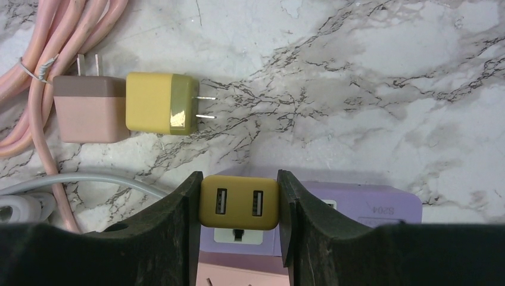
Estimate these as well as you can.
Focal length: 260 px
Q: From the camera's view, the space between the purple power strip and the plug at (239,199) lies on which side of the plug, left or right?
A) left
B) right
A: B
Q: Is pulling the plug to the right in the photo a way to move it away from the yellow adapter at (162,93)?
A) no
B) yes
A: B
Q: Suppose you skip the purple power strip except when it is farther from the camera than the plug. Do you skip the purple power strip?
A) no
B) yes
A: A
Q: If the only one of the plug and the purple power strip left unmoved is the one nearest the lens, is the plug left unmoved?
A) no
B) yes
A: B
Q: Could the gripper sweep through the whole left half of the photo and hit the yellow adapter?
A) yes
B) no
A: A
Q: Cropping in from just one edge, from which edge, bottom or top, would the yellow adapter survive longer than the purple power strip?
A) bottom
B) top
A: A
